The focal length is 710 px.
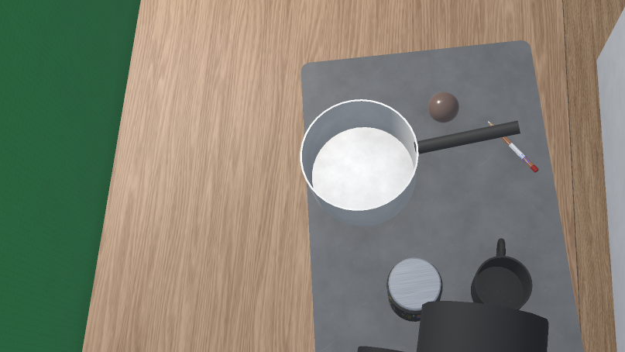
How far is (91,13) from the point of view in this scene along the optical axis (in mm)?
1269

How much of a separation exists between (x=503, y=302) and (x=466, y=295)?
0.061m

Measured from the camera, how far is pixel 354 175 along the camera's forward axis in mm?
1301

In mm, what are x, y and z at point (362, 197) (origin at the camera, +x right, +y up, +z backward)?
(90, -39, -1286)

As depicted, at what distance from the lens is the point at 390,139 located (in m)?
1.315

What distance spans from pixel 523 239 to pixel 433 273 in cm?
21.9

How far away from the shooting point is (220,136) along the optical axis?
1.366 metres

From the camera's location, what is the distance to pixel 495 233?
123.8cm

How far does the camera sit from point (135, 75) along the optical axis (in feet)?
4.703

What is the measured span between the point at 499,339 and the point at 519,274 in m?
0.723

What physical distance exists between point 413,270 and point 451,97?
0.345m

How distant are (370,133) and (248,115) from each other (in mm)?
241

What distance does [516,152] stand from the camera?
1.273 meters

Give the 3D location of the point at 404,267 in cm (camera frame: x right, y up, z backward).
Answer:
(14.5, -14.4, -111.5)

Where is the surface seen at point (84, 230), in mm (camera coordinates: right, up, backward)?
(-404, -96, -1261)

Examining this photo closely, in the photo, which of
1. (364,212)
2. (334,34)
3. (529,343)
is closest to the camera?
(529,343)

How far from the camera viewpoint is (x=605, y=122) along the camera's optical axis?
1884 millimetres

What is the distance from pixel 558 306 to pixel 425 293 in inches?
10.06

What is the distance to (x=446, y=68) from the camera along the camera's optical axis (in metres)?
1.351

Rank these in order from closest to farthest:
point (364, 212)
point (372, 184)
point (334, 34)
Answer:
1. point (364, 212)
2. point (372, 184)
3. point (334, 34)

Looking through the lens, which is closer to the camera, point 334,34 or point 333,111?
point 333,111

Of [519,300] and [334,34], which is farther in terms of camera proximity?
[334,34]

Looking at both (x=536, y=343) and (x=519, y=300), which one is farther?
(x=519, y=300)
